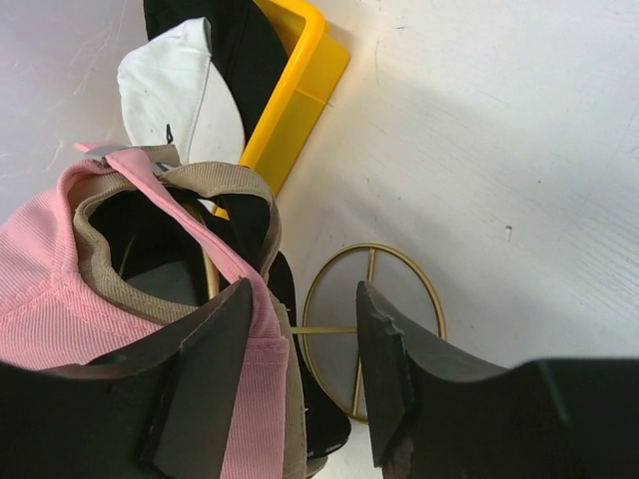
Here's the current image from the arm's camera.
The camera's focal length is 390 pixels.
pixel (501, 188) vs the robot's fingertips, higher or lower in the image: higher
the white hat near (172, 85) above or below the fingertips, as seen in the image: above
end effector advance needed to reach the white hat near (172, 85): 30.2 cm
